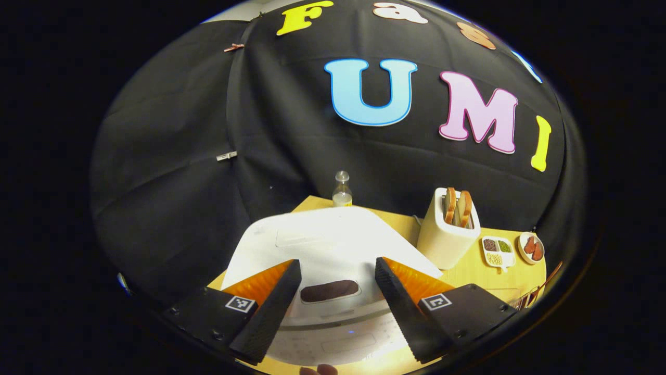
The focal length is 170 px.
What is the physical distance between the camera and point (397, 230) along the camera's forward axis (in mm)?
523

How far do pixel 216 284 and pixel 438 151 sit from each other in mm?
855

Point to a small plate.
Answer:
[532,246]

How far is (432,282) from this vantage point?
89 millimetres

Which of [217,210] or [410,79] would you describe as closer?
[410,79]

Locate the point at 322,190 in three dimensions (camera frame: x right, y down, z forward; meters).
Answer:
(-0.050, 0.003, 0.739)

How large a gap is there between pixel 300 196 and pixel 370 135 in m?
0.467

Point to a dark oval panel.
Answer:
[329, 290]

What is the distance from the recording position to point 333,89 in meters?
0.502

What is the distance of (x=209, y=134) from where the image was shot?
1.880 ft

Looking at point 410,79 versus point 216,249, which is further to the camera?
point 216,249

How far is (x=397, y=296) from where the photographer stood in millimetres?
84

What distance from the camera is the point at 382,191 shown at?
648 mm

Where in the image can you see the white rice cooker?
[322,245]

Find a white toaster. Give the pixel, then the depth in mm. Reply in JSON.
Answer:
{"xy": [448, 229], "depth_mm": 288}

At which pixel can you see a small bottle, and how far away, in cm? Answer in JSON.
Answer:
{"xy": [342, 189], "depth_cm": 49.3}

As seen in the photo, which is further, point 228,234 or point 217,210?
point 228,234

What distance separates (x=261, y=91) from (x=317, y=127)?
343 mm

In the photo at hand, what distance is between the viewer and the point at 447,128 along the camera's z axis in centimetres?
43.7

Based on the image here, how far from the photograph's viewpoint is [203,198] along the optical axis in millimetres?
621

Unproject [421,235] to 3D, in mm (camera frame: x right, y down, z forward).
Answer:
(258, 151, 422)

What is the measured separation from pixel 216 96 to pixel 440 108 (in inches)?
37.32
